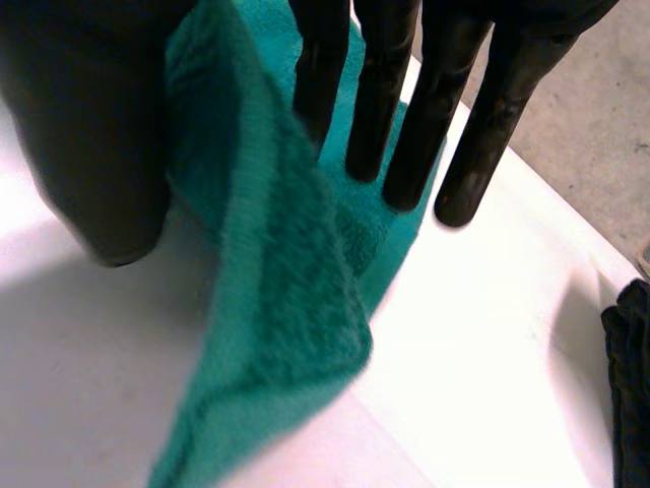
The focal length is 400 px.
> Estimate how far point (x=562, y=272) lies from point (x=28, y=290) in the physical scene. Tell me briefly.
Estimated: 375 mm.
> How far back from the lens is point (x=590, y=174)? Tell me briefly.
541 mm or so.
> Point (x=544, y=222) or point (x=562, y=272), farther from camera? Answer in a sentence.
That's point (x=544, y=222).
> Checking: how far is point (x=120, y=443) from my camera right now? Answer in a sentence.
Its depth is about 98 mm.
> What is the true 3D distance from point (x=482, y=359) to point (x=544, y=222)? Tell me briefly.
About 280 mm apart.
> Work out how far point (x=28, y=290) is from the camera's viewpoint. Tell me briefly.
Depth: 108 mm.
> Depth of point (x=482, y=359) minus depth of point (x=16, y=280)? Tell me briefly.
Approximately 93 mm.
